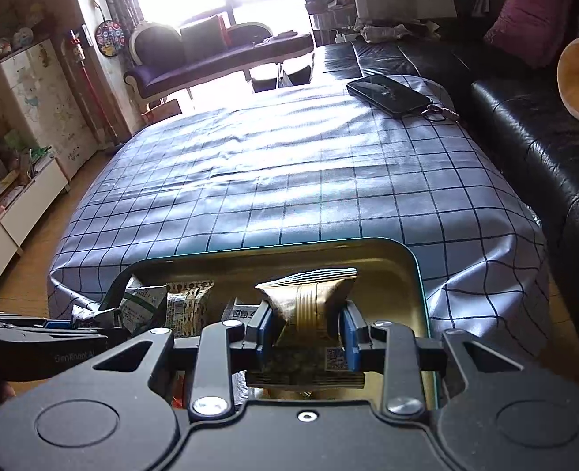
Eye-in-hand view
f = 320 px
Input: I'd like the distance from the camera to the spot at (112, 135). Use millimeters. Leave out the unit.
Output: 2524
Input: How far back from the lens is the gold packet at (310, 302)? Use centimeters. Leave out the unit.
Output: 12.7
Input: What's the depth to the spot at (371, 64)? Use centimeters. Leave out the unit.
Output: 147.2
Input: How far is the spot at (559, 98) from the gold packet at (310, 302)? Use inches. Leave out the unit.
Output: 53.9
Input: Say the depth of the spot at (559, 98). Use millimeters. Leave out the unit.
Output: 856
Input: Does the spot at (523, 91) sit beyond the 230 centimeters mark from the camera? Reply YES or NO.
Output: NO
